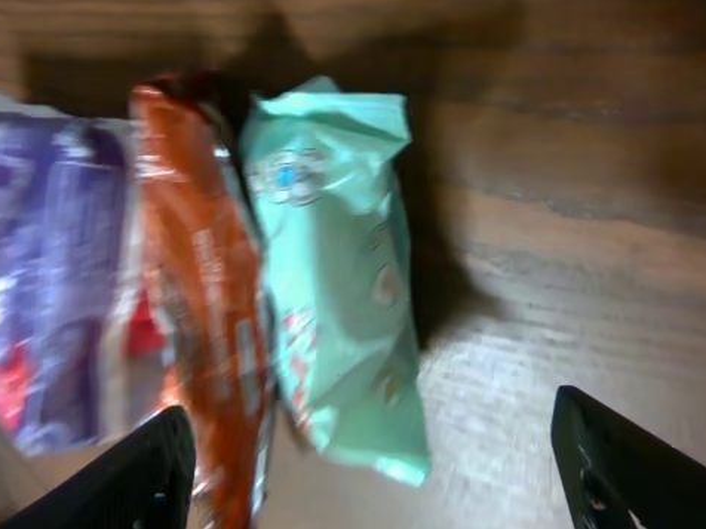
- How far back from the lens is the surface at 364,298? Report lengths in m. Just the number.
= 0.12
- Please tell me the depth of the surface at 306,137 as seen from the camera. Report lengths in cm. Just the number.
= 12
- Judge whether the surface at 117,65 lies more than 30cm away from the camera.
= nope
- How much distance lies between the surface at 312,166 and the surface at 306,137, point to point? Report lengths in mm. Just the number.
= 9
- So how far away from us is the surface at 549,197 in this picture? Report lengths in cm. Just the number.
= 13
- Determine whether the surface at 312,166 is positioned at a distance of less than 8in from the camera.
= yep
